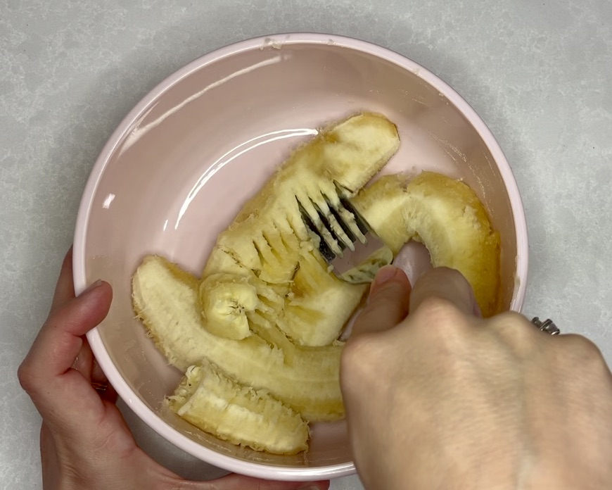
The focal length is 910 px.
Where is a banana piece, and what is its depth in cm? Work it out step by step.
Position in the image: (290, 243)
Opposite edges: (240, 336), (366, 112)
Apparent size = √((366 − 240)² + (336 − 112)²) = 257 px
Actual size ≈ 12.4 cm
Depth = focal length × actual size / apparent size = 910 × 12.4 / 257 = 43.9 cm
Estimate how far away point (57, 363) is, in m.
0.401
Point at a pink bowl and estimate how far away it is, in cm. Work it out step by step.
Position in the image: (228, 164)
Opposite edges: (88, 336), (418, 65)
Apparent size = √((418 − 88)² + (336 − 65)²) = 427 px
Actual size ≈ 20.3 cm
Depth = focal length × actual size / apparent size = 910 × 20.3 / 427 = 43.3 cm
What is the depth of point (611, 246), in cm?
45.1
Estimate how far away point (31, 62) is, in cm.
46.8
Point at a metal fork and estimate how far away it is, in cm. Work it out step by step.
Position in the image: (345, 239)
Opposite edges: (296, 196), (375, 273)
Apparent size = √((375 − 296)² + (273 − 196)²) = 110 px
Actual size ≈ 5.3 cm
Depth = focal length × actual size / apparent size = 910 × 5.3 / 110 = 43.8 cm
